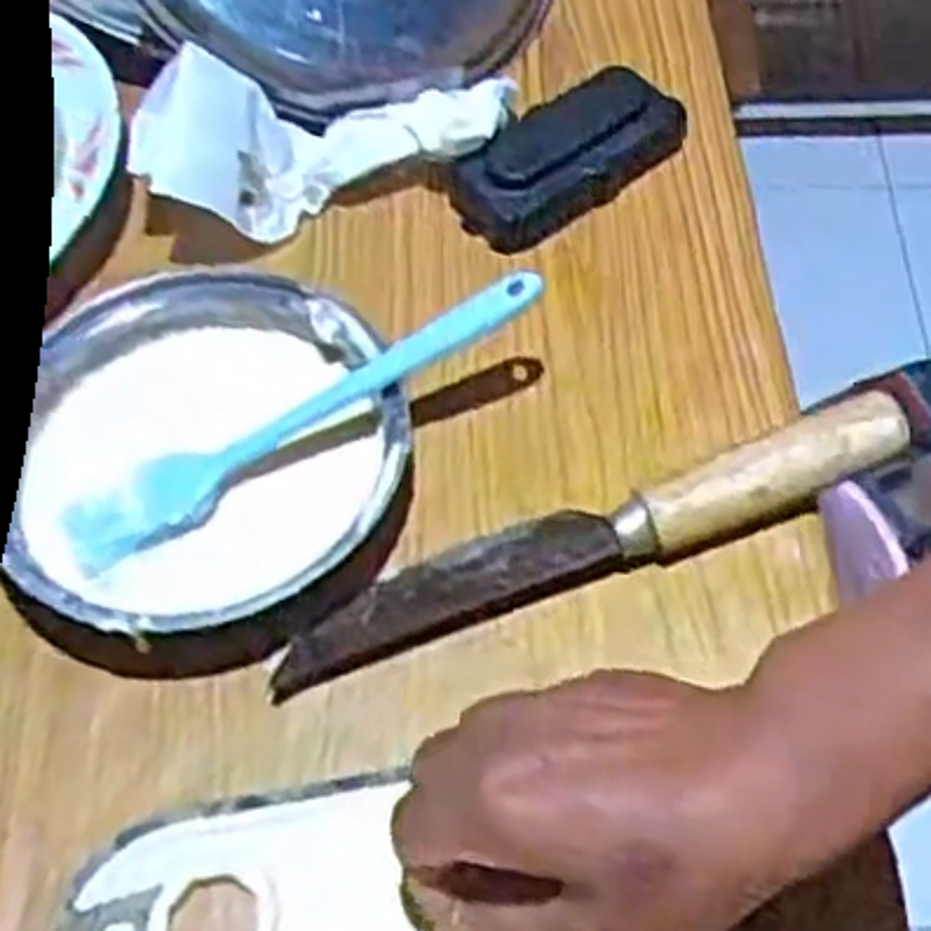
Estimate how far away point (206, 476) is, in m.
0.514
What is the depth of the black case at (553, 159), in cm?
62.3
